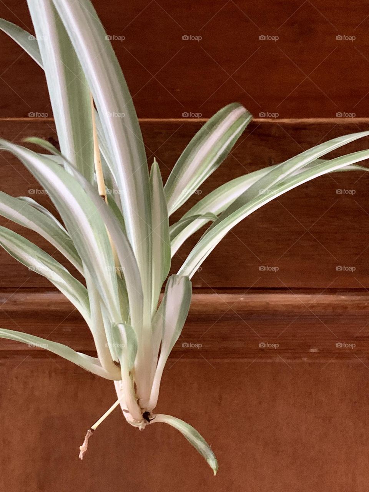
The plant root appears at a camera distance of 19 centimetres.
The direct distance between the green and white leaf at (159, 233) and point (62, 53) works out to 7 centimetres.
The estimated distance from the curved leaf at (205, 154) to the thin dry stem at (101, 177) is 4 centimetres.
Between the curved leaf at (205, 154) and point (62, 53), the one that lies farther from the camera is the curved leaf at (205, 154).
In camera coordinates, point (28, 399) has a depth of 27 centimetres.
